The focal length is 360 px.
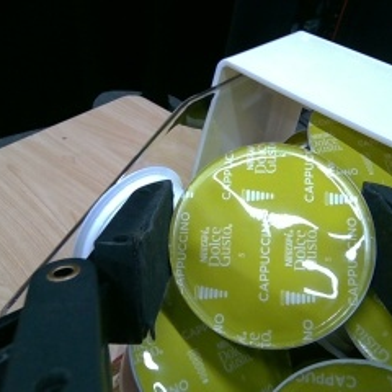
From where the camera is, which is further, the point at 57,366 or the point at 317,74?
the point at 317,74

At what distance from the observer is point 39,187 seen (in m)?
0.430

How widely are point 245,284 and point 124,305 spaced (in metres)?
0.027

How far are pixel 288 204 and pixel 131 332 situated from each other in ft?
0.146

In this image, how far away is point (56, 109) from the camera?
1.409 metres

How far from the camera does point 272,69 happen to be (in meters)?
0.136

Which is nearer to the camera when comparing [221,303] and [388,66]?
[221,303]

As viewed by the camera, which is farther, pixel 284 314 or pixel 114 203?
pixel 114 203

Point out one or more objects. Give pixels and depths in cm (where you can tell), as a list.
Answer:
- yellow-green coffee capsule (275, 262): 7.9 cm
- white round lid (123, 199)

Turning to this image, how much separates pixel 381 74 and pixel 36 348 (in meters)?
0.154

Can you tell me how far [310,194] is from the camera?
81 mm

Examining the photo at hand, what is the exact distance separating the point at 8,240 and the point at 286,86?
339mm

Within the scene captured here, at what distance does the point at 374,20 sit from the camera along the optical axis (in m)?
1.405

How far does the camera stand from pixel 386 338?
0.071m

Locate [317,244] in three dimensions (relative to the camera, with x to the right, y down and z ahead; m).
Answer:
(0.028, 0.011, 0.078)

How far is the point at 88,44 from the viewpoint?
1300 millimetres

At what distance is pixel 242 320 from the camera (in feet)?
0.258

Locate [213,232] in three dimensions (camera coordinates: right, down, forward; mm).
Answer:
(4, 9, 85)
